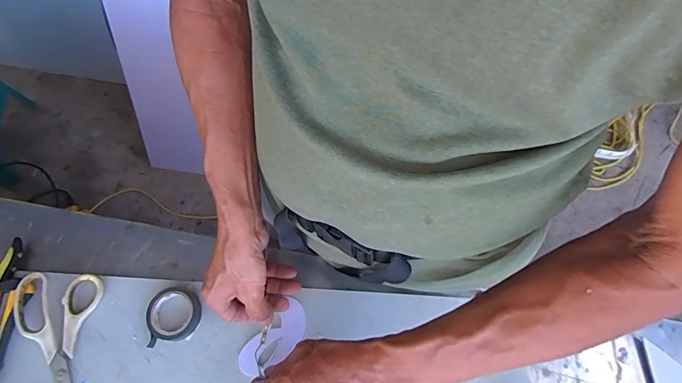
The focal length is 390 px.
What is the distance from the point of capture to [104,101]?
4.761ft

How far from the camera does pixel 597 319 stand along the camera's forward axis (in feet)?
0.98

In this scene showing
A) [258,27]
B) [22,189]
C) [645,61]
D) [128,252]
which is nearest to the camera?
[645,61]

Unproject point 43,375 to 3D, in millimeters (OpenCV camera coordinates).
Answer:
(-331, 206, 419)

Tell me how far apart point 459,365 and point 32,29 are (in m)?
1.76

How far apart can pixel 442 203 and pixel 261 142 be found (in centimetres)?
15.6

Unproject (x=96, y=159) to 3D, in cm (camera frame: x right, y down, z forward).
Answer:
(-87.6, -11.3, 133.0)

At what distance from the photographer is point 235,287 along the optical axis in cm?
38.3

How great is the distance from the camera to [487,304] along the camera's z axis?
33.4 centimetres

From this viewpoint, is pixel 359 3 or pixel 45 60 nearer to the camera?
pixel 359 3

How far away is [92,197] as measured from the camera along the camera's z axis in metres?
1.26

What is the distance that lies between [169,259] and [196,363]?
0.422ft

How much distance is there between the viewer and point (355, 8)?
218mm

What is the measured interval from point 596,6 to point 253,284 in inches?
13.13

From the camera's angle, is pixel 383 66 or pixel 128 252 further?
pixel 128 252

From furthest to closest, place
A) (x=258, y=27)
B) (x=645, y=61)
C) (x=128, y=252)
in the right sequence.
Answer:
1. (x=128, y=252)
2. (x=258, y=27)
3. (x=645, y=61)

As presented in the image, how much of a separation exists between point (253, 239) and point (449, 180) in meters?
0.20

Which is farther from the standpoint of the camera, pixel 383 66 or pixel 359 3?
pixel 383 66

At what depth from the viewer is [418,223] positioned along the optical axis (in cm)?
29.4

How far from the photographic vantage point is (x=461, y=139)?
0.864 ft

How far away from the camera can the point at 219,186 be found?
0.37 m

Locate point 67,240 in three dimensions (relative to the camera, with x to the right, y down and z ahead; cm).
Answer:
(-35.8, 6.4, 48.6)

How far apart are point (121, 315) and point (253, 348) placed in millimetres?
164
